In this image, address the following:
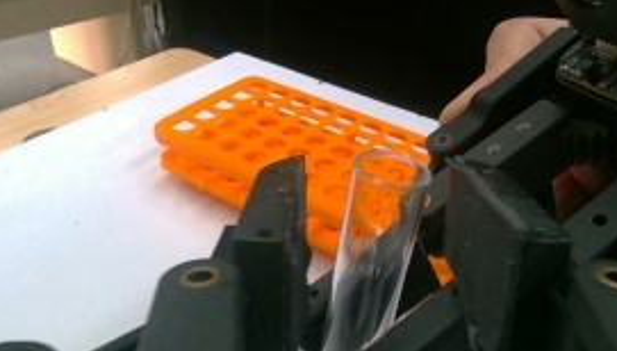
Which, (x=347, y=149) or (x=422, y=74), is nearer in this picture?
(x=347, y=149)

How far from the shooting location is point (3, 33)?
1.501 meters

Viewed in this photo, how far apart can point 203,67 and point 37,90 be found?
1.639 m

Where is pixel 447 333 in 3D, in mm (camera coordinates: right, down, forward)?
(28, 32, 99)

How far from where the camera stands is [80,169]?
1.327 feet

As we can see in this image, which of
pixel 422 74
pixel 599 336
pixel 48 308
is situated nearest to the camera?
pixel 599 336

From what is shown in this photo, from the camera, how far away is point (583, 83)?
11.8 cm

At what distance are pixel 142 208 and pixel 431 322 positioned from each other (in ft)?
1.008

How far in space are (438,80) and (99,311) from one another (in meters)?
0.949

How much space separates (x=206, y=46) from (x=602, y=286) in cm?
151.3

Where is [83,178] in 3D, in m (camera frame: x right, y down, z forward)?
(-0.177, 0.003, 0.395)

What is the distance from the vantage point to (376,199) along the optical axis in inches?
4.00

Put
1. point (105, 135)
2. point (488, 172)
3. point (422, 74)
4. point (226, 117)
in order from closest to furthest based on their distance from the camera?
point (488, 172), point (226, 117), point (105, 135), point (422, 74)

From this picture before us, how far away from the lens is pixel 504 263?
7.1cm

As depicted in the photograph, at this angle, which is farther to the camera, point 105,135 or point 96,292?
point 105,135

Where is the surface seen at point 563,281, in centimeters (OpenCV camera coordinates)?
(3.6, 1.5, 6.9)

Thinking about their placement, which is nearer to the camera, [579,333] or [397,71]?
[579,333]

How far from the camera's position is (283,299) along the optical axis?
7.7 cm

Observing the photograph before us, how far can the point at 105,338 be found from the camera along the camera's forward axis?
0.276m

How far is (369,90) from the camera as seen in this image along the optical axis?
123.2cm

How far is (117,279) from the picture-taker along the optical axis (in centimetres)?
31.2

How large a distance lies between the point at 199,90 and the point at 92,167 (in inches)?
6.41

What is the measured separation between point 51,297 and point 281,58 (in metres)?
1.176
